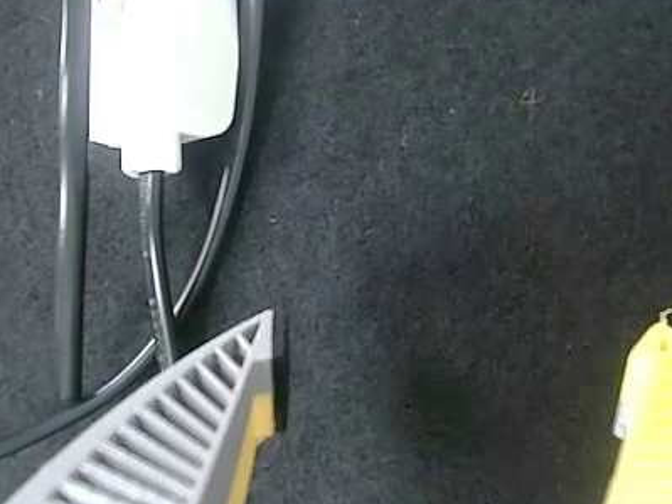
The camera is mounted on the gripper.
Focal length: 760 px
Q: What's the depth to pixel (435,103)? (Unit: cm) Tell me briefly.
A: Looking through the camera, pixel (435,103) is about 14.4 cm away.
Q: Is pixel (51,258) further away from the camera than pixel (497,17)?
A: Yes.
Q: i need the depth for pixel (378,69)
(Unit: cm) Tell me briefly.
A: From the lens, pixel (378,69) is about 14.7 cm away.
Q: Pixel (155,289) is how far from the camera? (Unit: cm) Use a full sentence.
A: Relative to the camera, pixel (155,289) sits at a depth of 14.6 cm.
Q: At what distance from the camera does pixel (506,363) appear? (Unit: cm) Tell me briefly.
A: The depth at pixel (506,363) is 13.6 cm.
